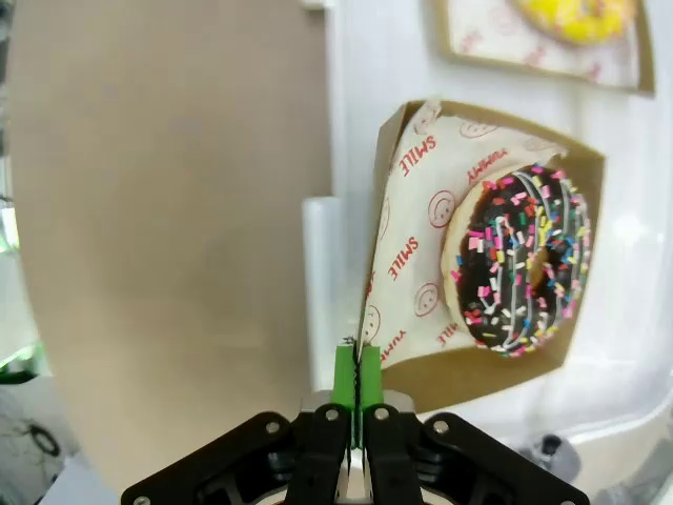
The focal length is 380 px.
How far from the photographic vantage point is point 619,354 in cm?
23.0

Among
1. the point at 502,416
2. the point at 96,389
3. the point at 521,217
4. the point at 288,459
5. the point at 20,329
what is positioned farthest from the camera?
the point at 20,329

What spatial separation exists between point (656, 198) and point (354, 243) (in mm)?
218

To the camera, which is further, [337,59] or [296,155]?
[296,155]

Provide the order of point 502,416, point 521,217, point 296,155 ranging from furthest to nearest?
point 502,416
point 296,155
point 521,217

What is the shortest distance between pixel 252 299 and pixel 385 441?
15.8 cm

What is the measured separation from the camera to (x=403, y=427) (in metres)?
0.098

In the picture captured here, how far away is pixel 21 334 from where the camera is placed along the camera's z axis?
0.355 m

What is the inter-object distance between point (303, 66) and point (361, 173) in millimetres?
69

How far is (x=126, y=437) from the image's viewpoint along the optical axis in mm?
277

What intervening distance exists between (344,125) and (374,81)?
0.029 meters

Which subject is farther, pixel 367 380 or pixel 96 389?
pixel 96 389

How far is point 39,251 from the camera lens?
0.228 metres

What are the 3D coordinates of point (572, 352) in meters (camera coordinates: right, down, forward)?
(0.165, 0.064, 0.227)

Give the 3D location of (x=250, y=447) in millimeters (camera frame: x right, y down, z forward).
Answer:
(-22, 48, 89)

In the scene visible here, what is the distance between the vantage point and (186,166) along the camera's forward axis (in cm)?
20.9

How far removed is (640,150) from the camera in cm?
19.0

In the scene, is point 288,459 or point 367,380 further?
point 367,380

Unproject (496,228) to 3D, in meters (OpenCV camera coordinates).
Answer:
(0.065, -0.013, 0.145)

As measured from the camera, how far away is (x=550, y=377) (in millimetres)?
232

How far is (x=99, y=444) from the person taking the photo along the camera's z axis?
28.3 centimetres

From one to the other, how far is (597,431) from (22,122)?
0.503 m

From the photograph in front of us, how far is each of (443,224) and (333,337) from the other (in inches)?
3.67
